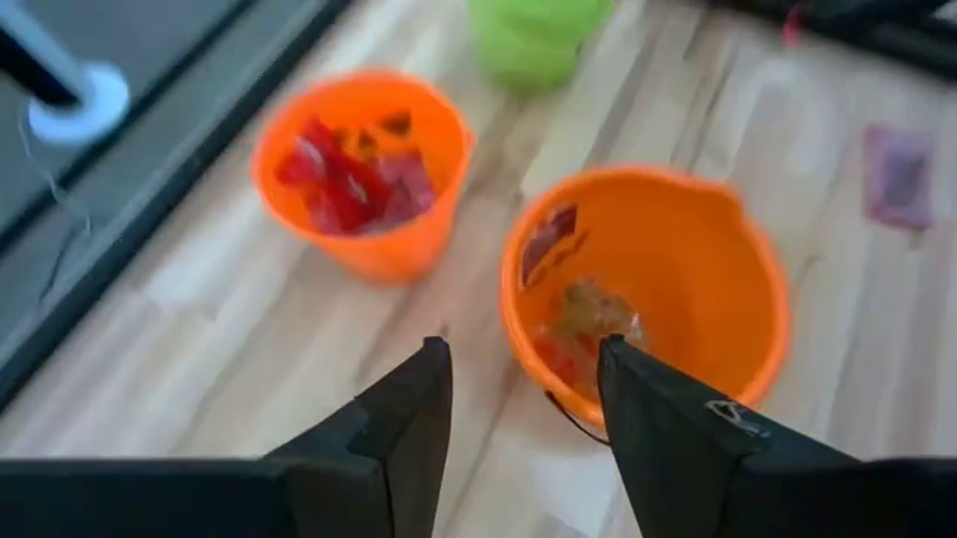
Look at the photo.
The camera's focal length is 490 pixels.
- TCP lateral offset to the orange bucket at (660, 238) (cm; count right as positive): 11
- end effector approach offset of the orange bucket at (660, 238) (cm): 24
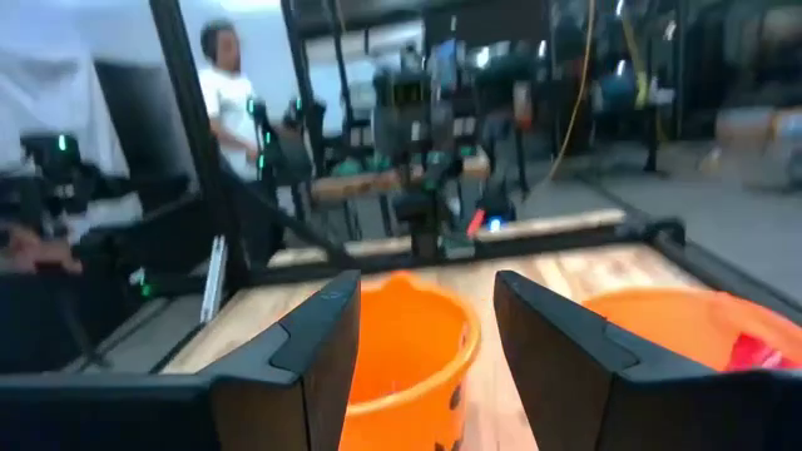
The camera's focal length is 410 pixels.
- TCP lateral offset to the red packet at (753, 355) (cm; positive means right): 24
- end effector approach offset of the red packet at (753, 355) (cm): 14
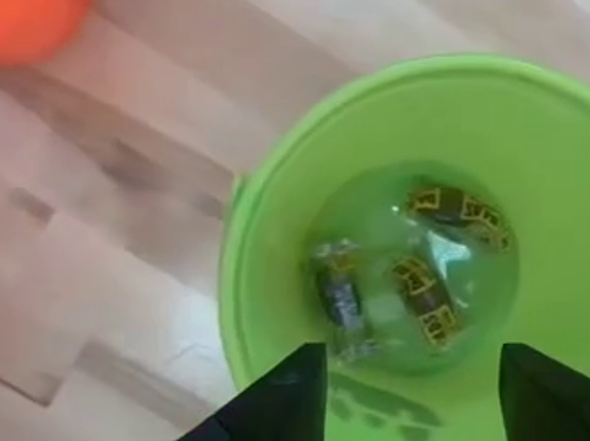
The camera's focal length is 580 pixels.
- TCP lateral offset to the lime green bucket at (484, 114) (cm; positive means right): 3
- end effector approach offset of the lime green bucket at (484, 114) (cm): 10
